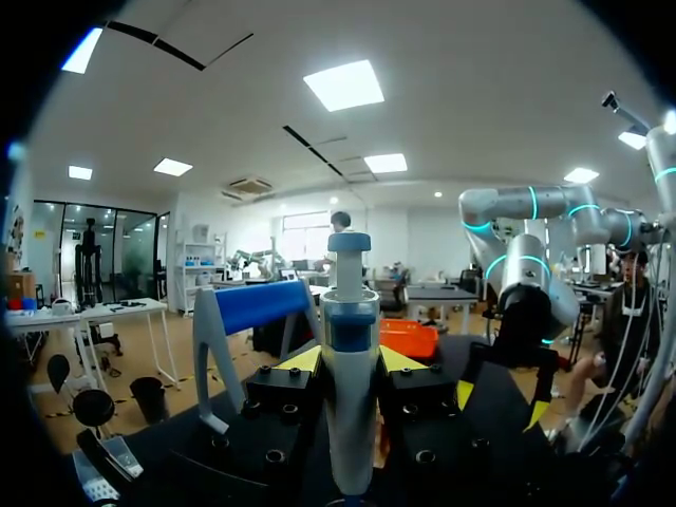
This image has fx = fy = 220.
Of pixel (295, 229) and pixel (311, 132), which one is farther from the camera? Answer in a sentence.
It's pixel (295, 229).

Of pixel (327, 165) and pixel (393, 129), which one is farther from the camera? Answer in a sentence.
It's pixel (327, 165).

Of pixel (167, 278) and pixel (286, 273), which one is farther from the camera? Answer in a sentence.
It's pixel (167, 278).

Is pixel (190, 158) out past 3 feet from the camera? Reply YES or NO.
YES

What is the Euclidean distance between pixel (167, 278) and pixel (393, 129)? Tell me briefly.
roughly 16.5 feet

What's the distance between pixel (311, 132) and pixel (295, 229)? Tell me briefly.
13.8 feet or so.

